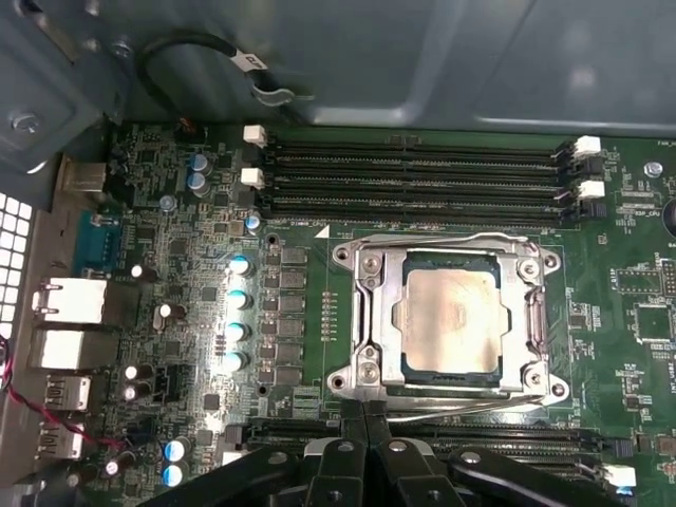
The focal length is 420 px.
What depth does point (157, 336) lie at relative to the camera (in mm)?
183

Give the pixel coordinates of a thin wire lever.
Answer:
(482, 409)

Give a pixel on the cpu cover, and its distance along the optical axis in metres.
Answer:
[372,318], 0.179 metres

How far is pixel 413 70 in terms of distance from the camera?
0.540 ft

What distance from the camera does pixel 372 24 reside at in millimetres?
142

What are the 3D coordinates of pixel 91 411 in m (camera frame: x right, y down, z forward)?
(-0.098, 0.062, 0.167)

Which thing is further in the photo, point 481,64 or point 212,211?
point 212,211

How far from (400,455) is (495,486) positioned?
0.94 inches

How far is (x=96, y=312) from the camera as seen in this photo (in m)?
0.156

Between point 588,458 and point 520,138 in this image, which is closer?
point 588,458

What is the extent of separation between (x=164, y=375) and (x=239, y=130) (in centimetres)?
11.6

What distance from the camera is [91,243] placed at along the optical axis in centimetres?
18.1

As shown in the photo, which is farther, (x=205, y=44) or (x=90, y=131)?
(x=90, y=131)

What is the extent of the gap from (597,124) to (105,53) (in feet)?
0.688

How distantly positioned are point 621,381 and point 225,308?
175mm

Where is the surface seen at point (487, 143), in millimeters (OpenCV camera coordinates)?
(72, -55, 199)

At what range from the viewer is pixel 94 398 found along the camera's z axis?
0.168 m

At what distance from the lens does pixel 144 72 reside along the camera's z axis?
15.5 centimetres

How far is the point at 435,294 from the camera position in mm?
178
